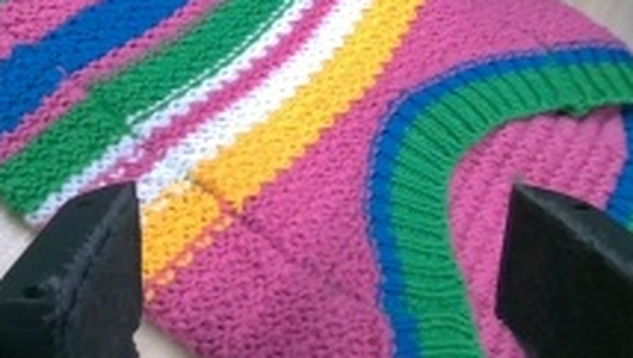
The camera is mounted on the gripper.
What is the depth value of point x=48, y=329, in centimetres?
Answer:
about 6.5 cm
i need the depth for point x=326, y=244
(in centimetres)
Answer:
about 15.0 cm
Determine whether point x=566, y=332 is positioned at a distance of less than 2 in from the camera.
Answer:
no
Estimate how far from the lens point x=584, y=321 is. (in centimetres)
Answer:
about 8.3 cm
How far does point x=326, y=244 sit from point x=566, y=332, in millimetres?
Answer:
about 71 mm
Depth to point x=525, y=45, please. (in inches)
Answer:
about 7.9 in
